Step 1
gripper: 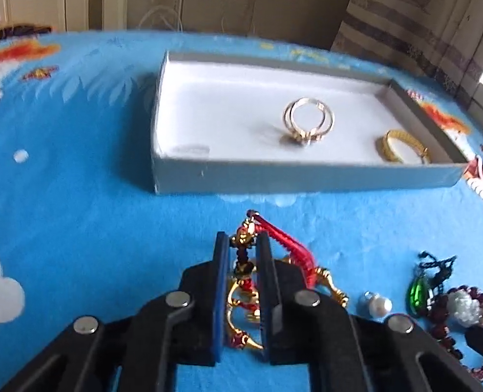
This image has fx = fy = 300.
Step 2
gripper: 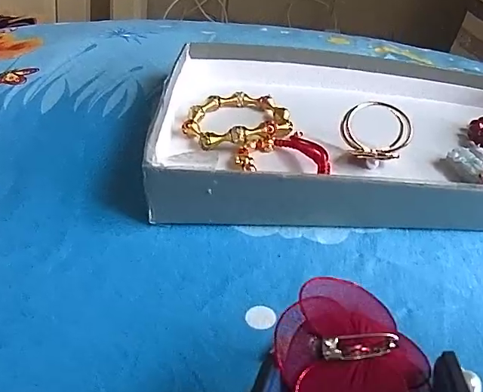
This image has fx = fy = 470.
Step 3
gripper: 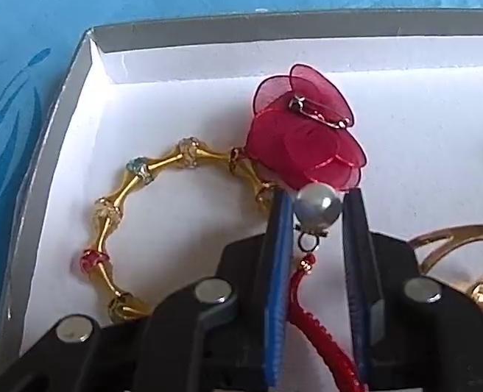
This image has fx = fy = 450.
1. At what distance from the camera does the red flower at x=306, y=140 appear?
Roughly 5.4 inches from the viewpoint.
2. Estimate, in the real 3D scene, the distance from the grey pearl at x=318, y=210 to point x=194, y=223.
Somewhere around 1.9 inches.
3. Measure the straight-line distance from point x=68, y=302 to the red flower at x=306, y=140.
approx 3.7 inches
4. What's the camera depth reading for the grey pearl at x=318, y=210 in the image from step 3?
Somewhere near 4.8 inches.
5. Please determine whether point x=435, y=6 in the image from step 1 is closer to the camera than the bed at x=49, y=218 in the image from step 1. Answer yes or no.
No.
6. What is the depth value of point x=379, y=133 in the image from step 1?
Roughly 11.5 inches from the viewpoint.
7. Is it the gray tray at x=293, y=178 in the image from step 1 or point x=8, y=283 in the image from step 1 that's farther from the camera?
It's the gray tray at x=293, y=178 in the image from step 1.
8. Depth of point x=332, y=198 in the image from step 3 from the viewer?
About 4.8 inches.
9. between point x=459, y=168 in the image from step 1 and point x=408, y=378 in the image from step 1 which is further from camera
I think point x=459, y=168 in the image from step 1.
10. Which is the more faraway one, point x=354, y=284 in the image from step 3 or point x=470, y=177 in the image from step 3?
point x=470, y=177 in the image from step 3
